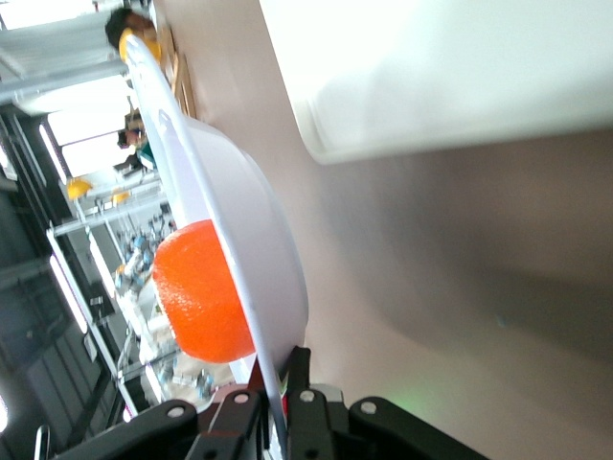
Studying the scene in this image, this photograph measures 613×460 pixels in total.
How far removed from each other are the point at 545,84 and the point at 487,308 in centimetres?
13.4

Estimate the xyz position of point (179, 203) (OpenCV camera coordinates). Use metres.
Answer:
(-0.094, -0.020, 0.269)

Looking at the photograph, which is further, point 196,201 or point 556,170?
point 196,201

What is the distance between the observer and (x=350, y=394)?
0.609m

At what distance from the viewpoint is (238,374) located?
257 millimetres

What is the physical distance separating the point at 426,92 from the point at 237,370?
0.214 meters

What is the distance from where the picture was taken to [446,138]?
199 millimetres

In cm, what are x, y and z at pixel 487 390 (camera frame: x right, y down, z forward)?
(12.4, 11.0, 25.5)

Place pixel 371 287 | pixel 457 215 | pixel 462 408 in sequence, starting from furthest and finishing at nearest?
1. pixel 371 287
2. pixel 462 408
3. pixel 457 215

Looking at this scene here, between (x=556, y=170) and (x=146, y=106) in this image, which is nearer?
(x=556, y=170)

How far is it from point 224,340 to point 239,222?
6.6 centimetres

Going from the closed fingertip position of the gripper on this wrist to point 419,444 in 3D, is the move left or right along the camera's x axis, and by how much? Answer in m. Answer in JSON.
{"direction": "right", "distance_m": 0.039}

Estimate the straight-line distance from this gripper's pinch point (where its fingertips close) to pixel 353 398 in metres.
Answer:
0.492

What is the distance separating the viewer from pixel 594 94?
0.423ft

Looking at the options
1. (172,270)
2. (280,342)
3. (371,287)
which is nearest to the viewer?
(280,342)

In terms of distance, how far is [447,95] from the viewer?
189 mm

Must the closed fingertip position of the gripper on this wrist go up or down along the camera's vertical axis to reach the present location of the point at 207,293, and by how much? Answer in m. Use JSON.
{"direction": "up", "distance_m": 0.032}

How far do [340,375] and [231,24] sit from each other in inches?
21.65

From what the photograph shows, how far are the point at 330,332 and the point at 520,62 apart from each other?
1.596ft

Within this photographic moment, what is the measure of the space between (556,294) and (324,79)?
224mm

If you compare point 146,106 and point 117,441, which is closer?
point 117,441

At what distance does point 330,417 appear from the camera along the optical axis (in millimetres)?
112

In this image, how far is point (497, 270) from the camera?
20.8 centimetres

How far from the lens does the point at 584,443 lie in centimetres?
19.4

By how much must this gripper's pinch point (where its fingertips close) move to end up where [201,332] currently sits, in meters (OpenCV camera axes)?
(-0.037, -0.015, 0.000)

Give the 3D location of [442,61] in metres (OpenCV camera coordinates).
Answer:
(0.067, -0.085, 0.185)

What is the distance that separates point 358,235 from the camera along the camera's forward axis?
35.7 centimetres
